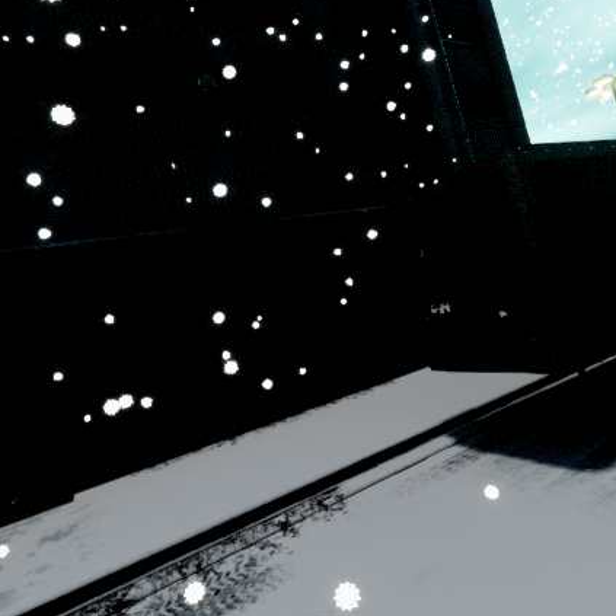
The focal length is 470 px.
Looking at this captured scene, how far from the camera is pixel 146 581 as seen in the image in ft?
18.3

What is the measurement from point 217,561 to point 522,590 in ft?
11.2

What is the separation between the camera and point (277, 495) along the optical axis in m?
6.59

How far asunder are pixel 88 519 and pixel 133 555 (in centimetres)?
240

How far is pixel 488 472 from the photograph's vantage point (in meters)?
6.27

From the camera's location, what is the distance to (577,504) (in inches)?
195

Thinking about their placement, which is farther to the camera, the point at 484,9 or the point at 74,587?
the point at 484,9

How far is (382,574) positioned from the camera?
4.66m

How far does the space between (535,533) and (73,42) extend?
7.83 metres

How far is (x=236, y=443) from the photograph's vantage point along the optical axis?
10263 mm

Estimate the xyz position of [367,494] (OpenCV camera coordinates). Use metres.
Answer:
(0.84, 2.52, 6.59)

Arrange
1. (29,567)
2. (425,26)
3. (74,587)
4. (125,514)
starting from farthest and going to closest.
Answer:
(425,26) > (125,514) > (29,567) > (74,587)

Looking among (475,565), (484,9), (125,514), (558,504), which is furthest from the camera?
(484,9)

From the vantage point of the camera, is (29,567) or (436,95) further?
(436,95)

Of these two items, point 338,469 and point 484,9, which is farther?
point 484,9

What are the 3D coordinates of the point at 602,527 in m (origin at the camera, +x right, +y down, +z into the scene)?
(2.76, 2.04, 4.43)

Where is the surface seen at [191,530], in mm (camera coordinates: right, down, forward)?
(-1424, 2732, 6093)

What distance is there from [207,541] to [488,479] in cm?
362

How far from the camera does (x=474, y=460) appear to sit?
22.2ft

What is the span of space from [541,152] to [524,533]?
442 cm

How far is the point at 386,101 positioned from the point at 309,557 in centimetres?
1340

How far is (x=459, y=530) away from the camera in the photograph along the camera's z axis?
5.05 metres

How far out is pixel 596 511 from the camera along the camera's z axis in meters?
4.72
